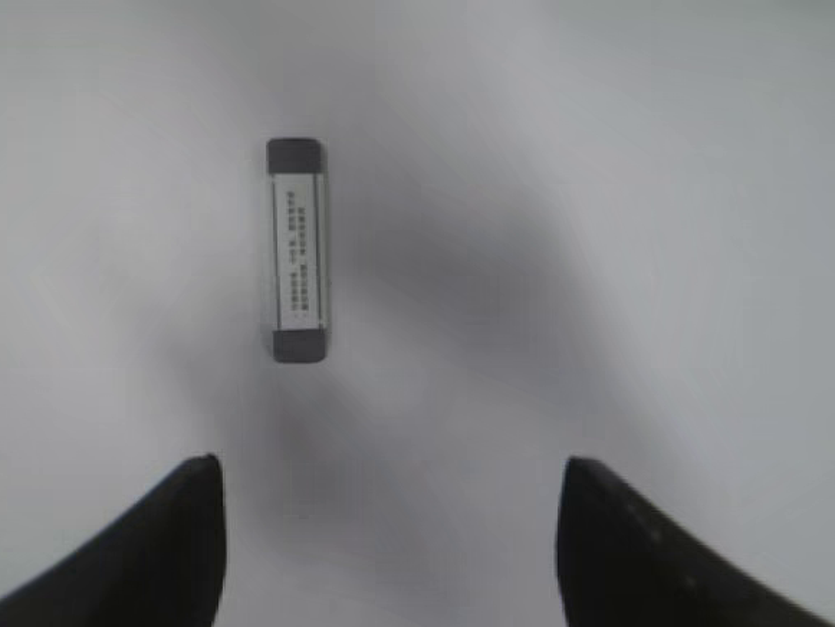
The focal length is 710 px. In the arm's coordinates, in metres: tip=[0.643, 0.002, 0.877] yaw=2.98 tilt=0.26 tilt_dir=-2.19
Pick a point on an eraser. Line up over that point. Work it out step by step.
Eraser: at (298, 252)
Going straight down, the gripper lands at: (348, 391)
Offset right in the image ≈ -0.015 m
Offset up in the image ≈ 0.042 m
Image right, in the arm's axes = (cos(yaw), sin(yaw)) = (cos(2.98), sin(2.98)) = (-0.987, 0.161)
Image up, in the arm's axes = (-sin(yaw), cos(yaw)) = (-0.161, -0.987)
Move = offset right × image right + offset up × image up = -0.015 × (-0.987, 0.161) + 0.042 × (-0.161, -0.987) = (0.008, -0.044) m
New position = tip + move = (0.643, 0.002) + (0.008, -0.044) = (0.651, -0.042) m
Distance to move = √(0.008² + (-0.044)²) = 0.045 m
Lined up before moving (within 0.02 m)? 0.045 ≥ 0.02, so no
